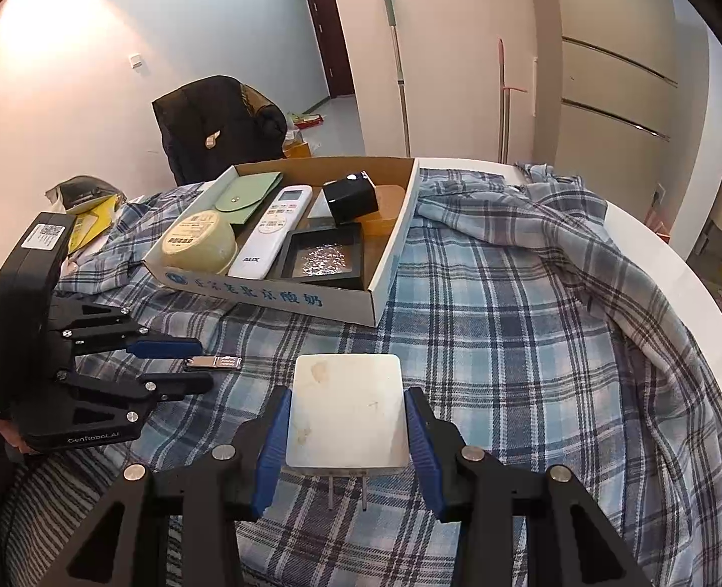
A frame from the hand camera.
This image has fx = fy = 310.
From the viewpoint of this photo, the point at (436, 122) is 139.4 cm away.
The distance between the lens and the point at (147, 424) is 17.5 cm.
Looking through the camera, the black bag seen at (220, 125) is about 119.9 cm away.
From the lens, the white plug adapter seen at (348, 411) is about 11.0 cm away.
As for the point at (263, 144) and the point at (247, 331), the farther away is the point at (263, 144).
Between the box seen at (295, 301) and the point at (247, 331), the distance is 4.6 cm.
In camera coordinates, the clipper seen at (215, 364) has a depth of 20.6 cm.
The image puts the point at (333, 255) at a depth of 25.0 cm.
